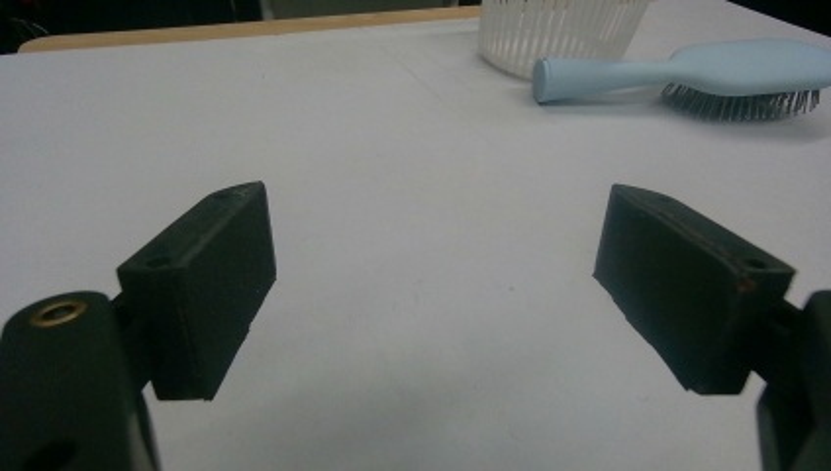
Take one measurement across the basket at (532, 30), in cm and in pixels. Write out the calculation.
Physical span ~ 11.7 cm
Opposite edges: (479, 39), (630, 39)
Span in pixels = 630 - 479 = 151 px
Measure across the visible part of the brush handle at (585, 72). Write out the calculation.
Physical span ~ 8.5 cm
Opposite edges: (533, 82), (649, 62)
Span in pixels = sqrt((649 - 533)**2 + (82 - 62)**2) = 118 px
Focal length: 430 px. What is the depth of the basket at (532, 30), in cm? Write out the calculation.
Depth = focal length * physical span / span in pixels = 430 * 11.7 / 151 = 33.3 cm
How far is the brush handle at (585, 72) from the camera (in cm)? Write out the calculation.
Depth = focal length * physical span / span in pixels = 430 * 8.5 / 118 = 31.0 cm
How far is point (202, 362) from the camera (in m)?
0.071
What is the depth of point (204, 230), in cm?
7.6
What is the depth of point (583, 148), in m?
0.276
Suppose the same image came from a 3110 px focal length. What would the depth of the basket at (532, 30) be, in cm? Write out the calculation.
Depth = focal length * physical span / span in pixels = 3110 * 11.7 / 151 = 241.0 cm
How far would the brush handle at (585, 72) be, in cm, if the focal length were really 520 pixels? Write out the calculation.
Depth = focal length * physical span / span in pixels = 520 * 8.5 / 118 = 37.5 cm
